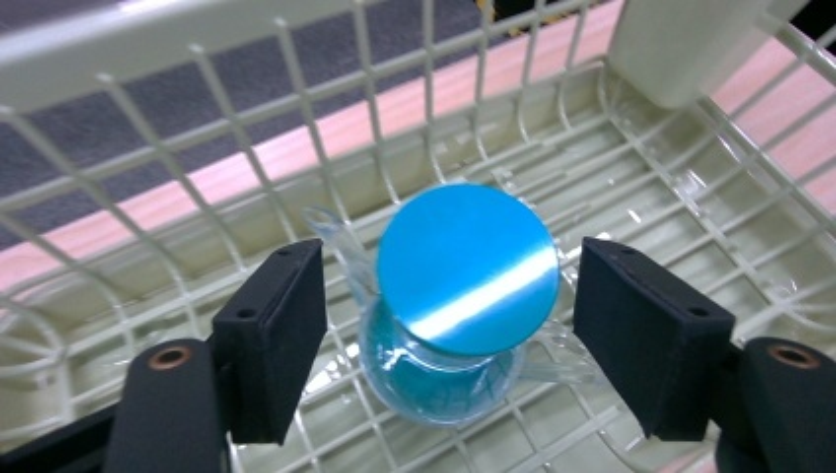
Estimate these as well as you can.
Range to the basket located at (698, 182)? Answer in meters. 0.251 m
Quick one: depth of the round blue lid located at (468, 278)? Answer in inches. 3.9 in
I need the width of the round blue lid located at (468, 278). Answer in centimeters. 4.2 cm
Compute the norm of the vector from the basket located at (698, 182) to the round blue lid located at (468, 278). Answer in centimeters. 22.1 cm
